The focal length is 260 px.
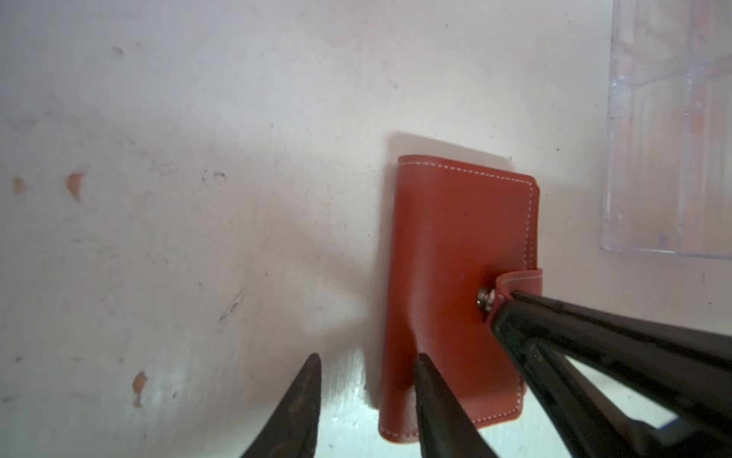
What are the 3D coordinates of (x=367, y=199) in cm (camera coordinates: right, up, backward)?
(0.0, 1.0, -10.8)

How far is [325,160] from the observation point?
0.102m

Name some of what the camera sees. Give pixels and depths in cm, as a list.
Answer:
- tabletop (198, 119): 8.8 cm
- shiny metal snap (484, 297): 11.4 cm
- stand (669, 158): 18.0 cm

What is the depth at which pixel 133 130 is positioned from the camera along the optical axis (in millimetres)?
83

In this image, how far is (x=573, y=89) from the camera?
0.147m

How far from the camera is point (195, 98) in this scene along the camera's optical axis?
0.088 meters

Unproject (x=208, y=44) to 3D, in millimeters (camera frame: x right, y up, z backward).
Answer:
(-55, 59, -89)

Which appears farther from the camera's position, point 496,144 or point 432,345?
point 496,144

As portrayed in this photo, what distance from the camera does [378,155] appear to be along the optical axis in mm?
109

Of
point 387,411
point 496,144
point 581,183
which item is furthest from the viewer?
point 581,183

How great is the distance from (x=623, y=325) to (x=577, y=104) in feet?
0.402

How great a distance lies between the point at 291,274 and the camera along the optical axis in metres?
0.100

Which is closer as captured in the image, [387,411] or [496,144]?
[387,411]

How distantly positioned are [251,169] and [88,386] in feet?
0.269

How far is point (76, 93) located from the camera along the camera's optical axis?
3.08 inches

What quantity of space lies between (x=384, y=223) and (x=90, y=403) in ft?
0.373

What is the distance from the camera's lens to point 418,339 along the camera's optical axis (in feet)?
0.343

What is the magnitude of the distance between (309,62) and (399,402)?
13.1 centimetres
